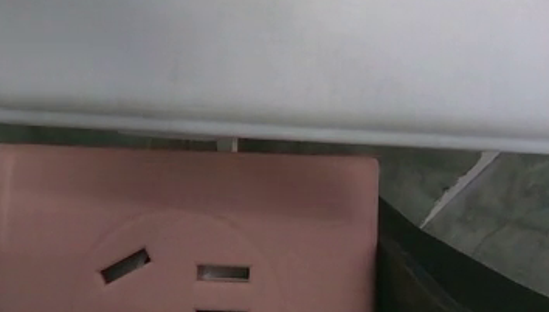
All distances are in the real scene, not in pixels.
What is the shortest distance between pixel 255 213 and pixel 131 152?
0.79 inches

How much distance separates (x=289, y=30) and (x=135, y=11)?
0.060 feet

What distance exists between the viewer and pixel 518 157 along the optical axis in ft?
0.520

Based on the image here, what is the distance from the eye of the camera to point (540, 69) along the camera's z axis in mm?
80

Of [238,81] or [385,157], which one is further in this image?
[385,157]

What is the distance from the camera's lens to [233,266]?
0.099 m

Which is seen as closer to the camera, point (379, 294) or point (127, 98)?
point (127, 98)

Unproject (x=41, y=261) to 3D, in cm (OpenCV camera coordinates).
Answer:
(-3.4, 1.5, 9.6)

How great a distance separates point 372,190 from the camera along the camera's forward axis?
0.100 meters

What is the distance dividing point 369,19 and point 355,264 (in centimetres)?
3.7

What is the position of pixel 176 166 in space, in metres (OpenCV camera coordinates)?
(-0.014, 0.001, 0.097)

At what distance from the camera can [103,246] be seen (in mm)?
97

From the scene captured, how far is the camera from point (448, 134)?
81 millimetres

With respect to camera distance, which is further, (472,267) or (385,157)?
(385,157)

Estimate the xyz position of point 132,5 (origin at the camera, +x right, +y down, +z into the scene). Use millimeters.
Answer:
(-17, -18, 78)

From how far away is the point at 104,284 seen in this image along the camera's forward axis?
9.7 centimetres

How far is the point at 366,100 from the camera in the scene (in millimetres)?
79

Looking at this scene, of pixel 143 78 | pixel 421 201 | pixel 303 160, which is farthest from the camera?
pixel 421 201

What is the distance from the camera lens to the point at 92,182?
97mm

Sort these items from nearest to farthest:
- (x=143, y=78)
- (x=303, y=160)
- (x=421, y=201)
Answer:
(x=143, y=78) < (x=303, y=160) < (x=421, y=201)

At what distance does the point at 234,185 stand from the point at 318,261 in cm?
1.6
